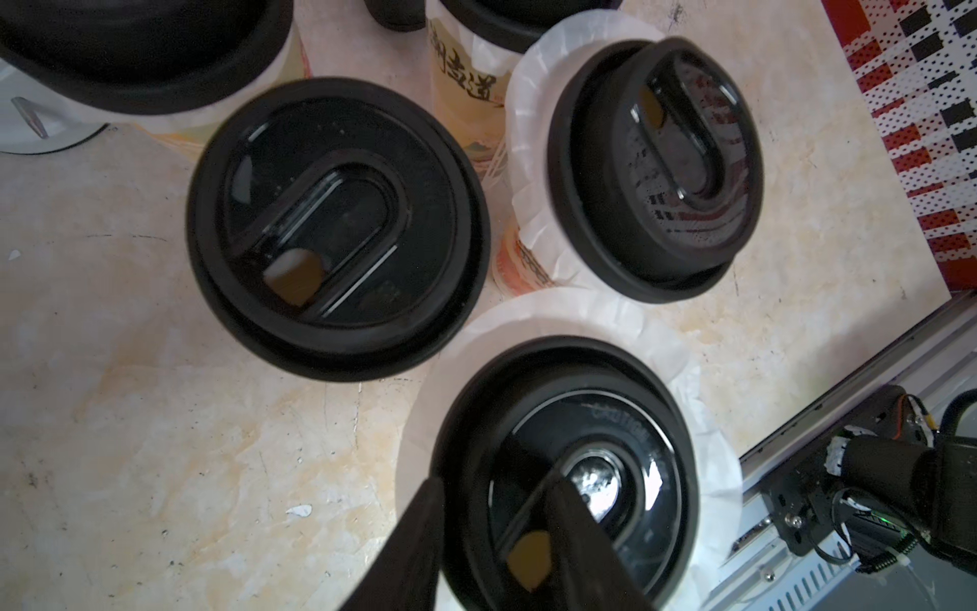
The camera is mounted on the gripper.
In the gripper's frame of reference, is the leak-proof paper at pixel [582, 316] up or down from the jaws' axis, and how much in millimeters? Answer: Up by 30mm.
Alignment to the black lid at pixel [582, 401], two components please: lateral and vertical. In millimeters, please. Answer: Right by 25mm; up by 21mm.
Distance and direction, both horizontal and vertical, from the gripper's aim to the milk tea cup at pixel [465, 106] in millimeters? Answer: Left by 15mm; up by 92mm.
How far away does the leak-proof paper at pixel [582, 316] sit from the point where this was shot in millimeters? Answer: 119mm.
how far is the black lid at pixel [582, 401] in front of gripper along the direction its pointing
In millimeters, please. Answer: 12mm.
Tell me the sideways offset of the leak-proof paper at pixel [582, 316] relative to the end effector. In millimeters, please. Answer: Right by 31mm.
